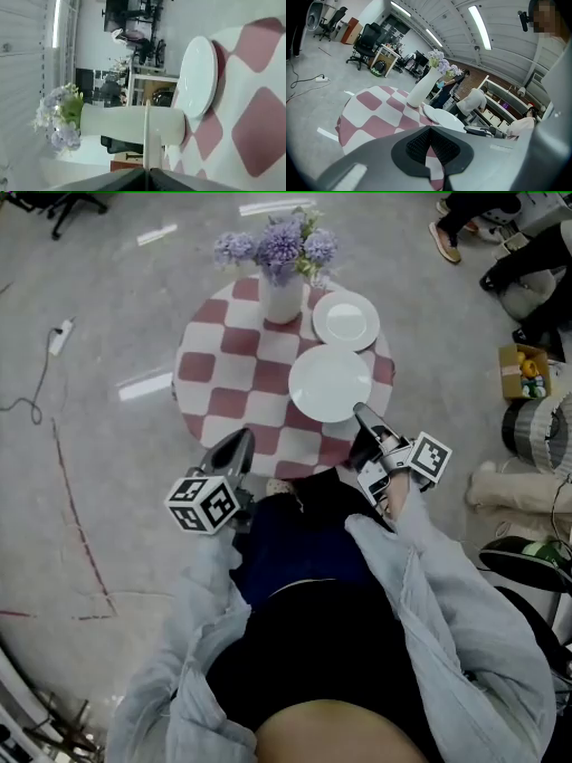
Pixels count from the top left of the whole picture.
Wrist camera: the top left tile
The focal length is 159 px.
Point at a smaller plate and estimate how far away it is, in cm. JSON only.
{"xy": [197, 76], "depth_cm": 28.0}
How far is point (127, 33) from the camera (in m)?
3.388
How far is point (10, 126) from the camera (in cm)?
234.1
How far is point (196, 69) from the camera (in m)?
0.287
